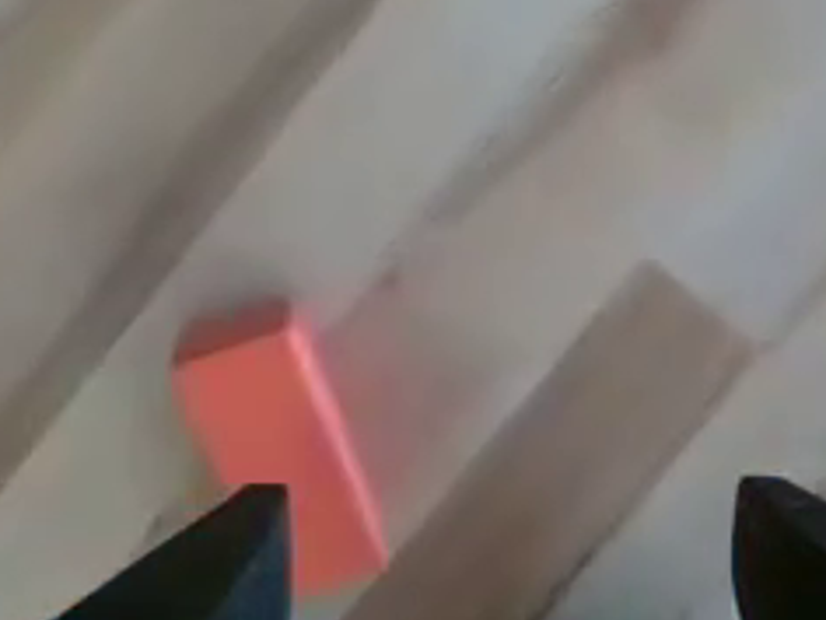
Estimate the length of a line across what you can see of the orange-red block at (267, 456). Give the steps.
True span ~ 3.0 cm
Edges: (218, 476), (345, 426)
Span in the image = sqrt((345 - 218)**2 + (476 - 426)**2) = 136 px
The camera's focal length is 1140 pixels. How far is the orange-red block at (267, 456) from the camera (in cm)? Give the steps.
Distance = focal length * true span / span in the image = 1140 * 3.0 / 136 = 25.1 cm
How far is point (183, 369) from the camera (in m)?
0.245
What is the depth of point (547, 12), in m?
0.262
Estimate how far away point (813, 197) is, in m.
0.279
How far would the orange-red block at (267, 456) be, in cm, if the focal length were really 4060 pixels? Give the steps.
Distance = focal length * true span / span in the image = 4060 * 3.0 / 136 = 89.6 cm
